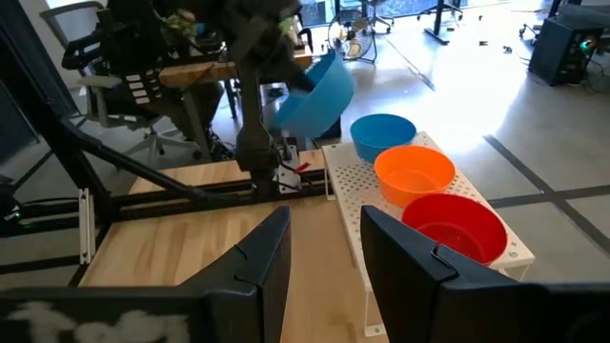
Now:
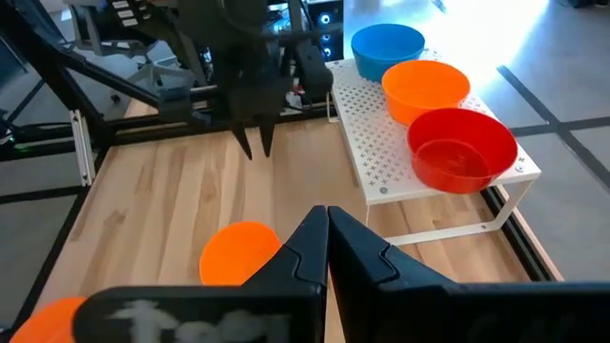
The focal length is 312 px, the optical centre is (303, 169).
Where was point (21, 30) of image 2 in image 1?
[48, 119]
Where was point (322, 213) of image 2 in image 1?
on the gripper
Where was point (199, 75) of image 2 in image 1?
[203, 148]
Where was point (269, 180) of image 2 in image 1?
hidden
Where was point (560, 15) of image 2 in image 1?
[539, 92]
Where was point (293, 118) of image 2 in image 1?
[292, 196]
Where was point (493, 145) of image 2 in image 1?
[484, 230]
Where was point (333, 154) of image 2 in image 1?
[331, 232]
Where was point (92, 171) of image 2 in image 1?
[93, 247]
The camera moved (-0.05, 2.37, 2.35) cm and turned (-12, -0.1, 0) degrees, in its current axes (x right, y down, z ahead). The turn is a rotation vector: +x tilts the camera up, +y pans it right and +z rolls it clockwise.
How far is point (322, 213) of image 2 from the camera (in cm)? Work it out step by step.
Match in image 1: it moves with the camera, so can't triangulate
Estimated depth ≈ 9.8 cm
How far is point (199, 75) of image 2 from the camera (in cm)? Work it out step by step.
Match in image 1: (203, 148)
Lens distortion: small
Without the rotation = (203, 148) rotated by (12, 0.1, 0) degrees = (200, 80)
Parallax in y = 80 - 75 = 5 px, too small to triangulate
Estimated depth ≈ 172.6 cm
